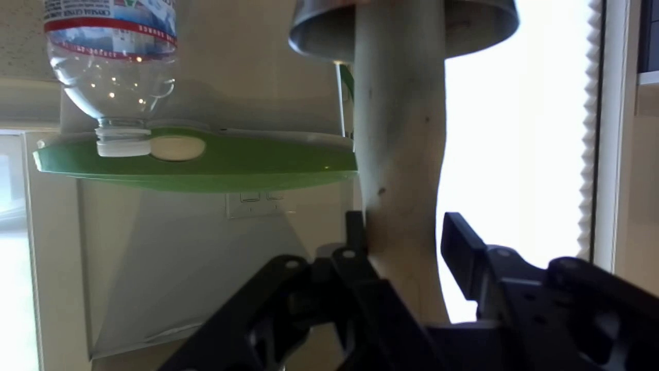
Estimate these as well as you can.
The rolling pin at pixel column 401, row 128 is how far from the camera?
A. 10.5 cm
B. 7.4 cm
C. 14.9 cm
C
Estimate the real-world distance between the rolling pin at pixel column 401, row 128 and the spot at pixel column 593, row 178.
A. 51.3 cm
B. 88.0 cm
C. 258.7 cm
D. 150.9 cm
D
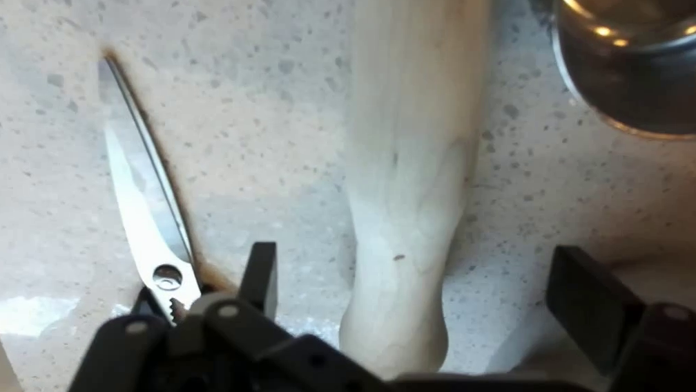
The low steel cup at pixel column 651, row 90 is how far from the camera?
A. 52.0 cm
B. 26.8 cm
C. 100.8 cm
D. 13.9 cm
D
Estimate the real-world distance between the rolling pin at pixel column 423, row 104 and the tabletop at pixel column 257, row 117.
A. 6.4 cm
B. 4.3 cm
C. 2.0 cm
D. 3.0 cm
A
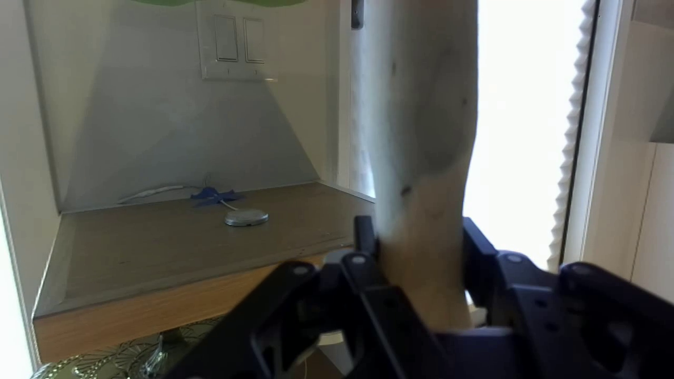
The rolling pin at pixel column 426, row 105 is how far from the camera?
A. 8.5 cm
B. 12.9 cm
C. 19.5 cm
B
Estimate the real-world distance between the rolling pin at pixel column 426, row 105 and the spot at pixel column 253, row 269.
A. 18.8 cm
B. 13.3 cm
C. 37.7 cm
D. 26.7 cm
D
